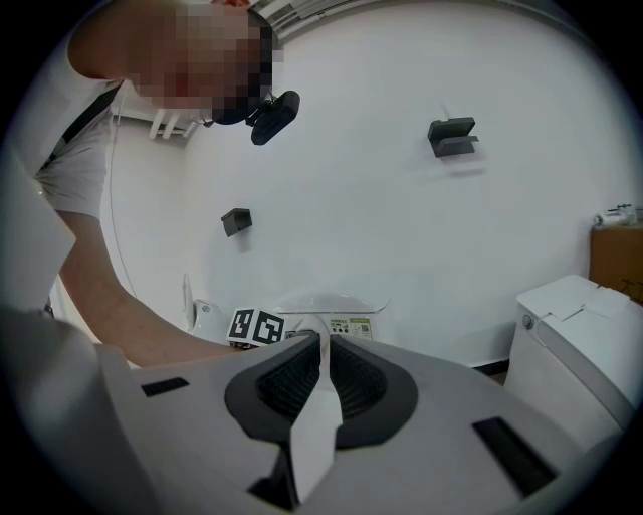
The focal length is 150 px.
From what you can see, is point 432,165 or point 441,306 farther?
point 441,306

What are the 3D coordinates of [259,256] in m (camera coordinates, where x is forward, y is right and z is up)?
(0.909, -0.402, 0.011)

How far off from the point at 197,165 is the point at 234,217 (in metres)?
1.186

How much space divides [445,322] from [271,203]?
1.041 m

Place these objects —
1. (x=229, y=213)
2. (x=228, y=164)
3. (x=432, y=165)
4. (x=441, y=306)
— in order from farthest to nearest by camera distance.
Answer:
(x=228, y=164) > (x=229, y=213) > (x=441, y=306) > (x=432, y=165)

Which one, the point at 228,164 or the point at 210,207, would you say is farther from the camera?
the point at 210,207

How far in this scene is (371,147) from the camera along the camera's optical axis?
546 millimetres

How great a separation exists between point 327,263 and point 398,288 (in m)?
0.337

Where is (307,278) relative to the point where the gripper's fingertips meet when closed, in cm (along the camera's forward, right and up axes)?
(66.7, -7.4, -4.7)

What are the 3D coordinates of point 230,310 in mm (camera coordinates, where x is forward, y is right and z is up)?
(1183, -826, -458)

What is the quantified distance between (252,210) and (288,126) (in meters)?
0.553

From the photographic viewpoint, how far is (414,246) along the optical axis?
53.8cm

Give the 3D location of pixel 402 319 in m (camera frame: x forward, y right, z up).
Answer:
(0.592, 0.344, -0.265)

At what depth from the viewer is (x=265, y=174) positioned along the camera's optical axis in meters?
0.803

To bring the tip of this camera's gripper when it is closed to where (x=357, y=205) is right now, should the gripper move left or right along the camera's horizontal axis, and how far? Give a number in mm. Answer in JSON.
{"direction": "right", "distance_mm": 149}

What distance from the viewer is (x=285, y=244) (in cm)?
80.5

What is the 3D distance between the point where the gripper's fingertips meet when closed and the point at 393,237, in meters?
0.561

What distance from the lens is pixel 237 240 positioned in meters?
0.991

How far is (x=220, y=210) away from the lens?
1049 mm

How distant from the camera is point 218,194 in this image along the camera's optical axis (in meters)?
1.043

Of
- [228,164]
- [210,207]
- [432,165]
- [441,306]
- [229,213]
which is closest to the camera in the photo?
[432,165]

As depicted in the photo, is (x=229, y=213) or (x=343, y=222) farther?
(x=229, y=213)

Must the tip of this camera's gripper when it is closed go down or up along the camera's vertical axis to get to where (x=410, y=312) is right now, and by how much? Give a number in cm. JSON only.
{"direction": "down", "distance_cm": 17.5}

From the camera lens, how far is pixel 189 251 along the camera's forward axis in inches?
57.76

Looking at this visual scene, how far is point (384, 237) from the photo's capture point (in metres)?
0.586

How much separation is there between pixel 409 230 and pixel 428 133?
41.3 centimetres

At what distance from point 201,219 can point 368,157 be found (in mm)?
1535
